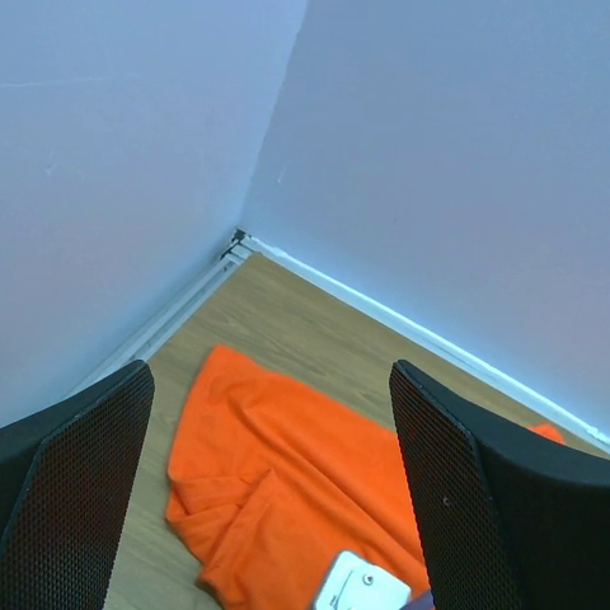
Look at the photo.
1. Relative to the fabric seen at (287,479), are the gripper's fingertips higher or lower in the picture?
higher
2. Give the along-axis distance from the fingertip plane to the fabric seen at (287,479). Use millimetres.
102 mm
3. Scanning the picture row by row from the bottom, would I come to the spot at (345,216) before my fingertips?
no
